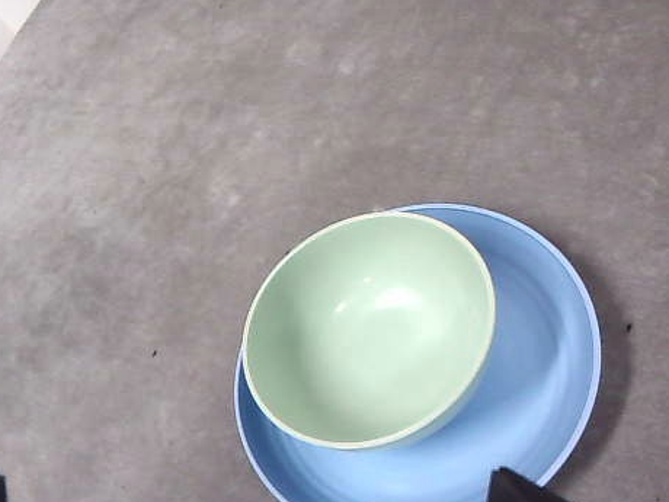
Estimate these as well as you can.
### Determine whether the blue plate located at 418,493 lies to the left or right of the gripper fingers in image coordinates.
Right

### Against the blue plate located at 418,493, is the green bowl located at 370,333 down or up in the picture?
Up

### Based on the image, should the gripper go right or left to steer clear of the green bowl located at 370,333?
Left

### Is 19 centimetres forward too short, in the sense that the gripper's fingertips would stop short of the green bowl located at 370,333?
Yes

